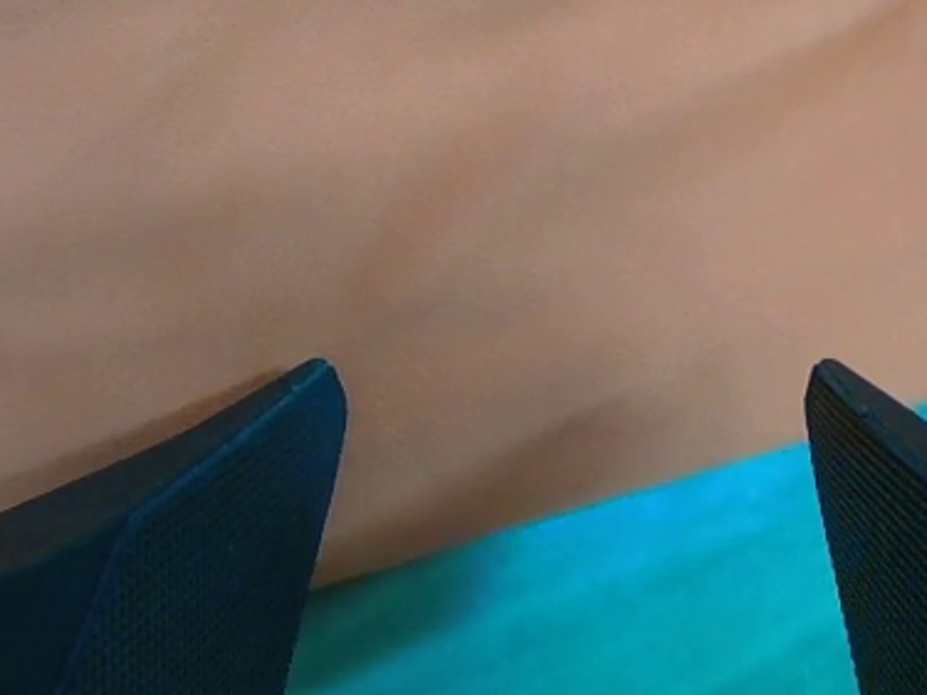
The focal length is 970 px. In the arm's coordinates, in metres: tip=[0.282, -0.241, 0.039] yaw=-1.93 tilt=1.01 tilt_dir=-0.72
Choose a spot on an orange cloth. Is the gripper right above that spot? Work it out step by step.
Orange cloth: pixel (777, 23)
Spot straight below the gripper: (499, 375)
Error right in the image: about 0.061 m
Error up in the image: about 0.072 m
Image right, in the arm's axes = (cos(yaw), sin(yaw)) = (cos(-1.93), sin(-1.93)) = (-0.352, -0.936)
Image up, in the arm's axes = (-sin(yaw), cos(yaw)) = (0.936, -0.352)
Move = error right * image right + error up * image up = 0.061 * (-0.352, -0.936) + 0.072 * (0.936, -0.352) = (0.046, -0.082) m
New position = tip + move = (0.282, -0.241) + (0.046, -0.082) = (0.328, -0.323) m
Distance to move = sqrt(0.046^2 + (-0.082)^2) = 0.094 m
Lined up (within 0.02 m)? 0.094 >= 0.02, so no
